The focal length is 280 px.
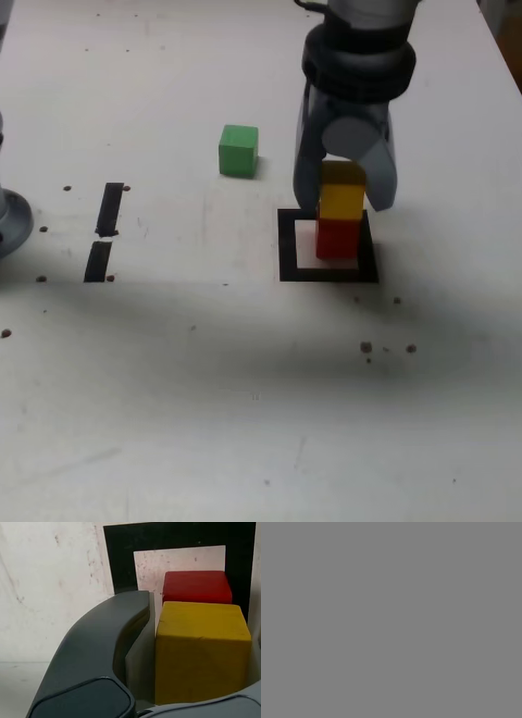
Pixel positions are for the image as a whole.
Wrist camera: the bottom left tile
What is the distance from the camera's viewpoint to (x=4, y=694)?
0.28 m

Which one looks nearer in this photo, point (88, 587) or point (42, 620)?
point (88, 587)

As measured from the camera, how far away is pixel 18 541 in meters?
0.20

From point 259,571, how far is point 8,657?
218 millimetres

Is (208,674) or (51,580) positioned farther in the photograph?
(51,580)

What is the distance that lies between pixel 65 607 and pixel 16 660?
77mm

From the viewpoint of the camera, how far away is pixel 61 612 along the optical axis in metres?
0.23

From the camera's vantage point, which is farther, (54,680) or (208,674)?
(208,674)

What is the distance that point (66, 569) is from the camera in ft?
0.68

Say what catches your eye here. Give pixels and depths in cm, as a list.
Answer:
- red cube (198,587): 16.6 cm
- yellow cube (202,651): 11.2 cm

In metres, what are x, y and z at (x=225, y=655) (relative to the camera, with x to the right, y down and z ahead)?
(0.038, 0.014, 0.110)

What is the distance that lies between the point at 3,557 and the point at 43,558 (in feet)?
0.10

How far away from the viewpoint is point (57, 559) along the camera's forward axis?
203 mm

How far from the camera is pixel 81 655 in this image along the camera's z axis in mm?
84

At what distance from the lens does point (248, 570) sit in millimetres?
189

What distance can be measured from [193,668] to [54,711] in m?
0.06

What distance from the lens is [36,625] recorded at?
23.5 cm

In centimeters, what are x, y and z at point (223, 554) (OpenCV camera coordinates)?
(6.2, -4.4, 18.6)
